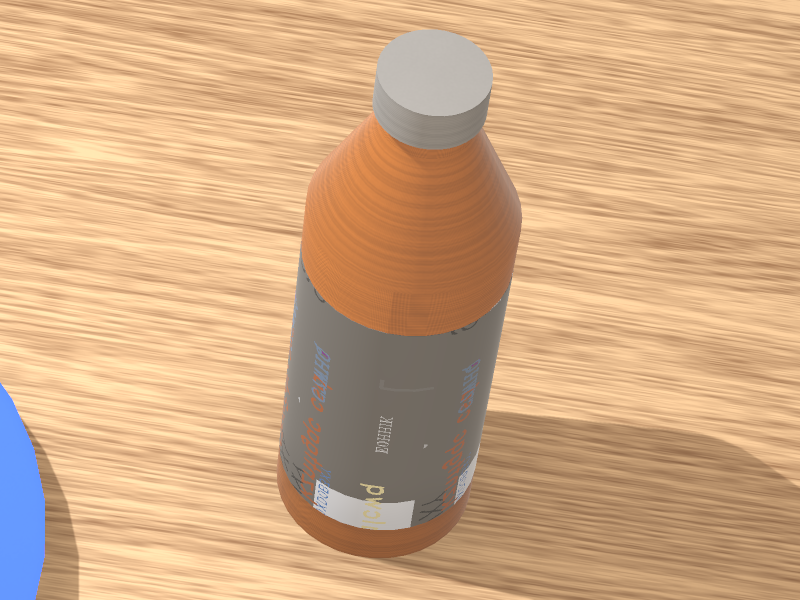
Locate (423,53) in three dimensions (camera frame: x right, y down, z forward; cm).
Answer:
(0.6, -6.3, 81.8)

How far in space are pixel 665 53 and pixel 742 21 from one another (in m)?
0.032

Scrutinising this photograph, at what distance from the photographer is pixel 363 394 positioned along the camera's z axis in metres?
0.877

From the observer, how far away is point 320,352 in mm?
876

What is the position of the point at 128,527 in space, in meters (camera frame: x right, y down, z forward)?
(-0.080, 0.067, 0.937)

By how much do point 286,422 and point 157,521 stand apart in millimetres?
52

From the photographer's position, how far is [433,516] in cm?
93.0

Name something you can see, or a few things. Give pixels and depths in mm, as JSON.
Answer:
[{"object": "bottle", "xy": [399, 307], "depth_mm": 844}]

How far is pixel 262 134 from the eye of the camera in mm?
1036

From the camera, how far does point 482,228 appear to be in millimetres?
838

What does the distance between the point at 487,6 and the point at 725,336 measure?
0.507 feet

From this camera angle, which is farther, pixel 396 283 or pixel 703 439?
pixel 703 439

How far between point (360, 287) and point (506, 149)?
20.9cm

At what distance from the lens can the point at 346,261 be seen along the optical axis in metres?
0.841

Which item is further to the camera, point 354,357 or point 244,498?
point 244,498

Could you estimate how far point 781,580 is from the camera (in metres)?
0.947

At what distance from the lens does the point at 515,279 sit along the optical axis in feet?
3.309

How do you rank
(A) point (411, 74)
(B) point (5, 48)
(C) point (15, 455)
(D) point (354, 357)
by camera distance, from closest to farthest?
1. (A) point (411, 74)
2. (D) point (354, 357)
3. (C) point (15, 455)
4. (B) point (5, 48)
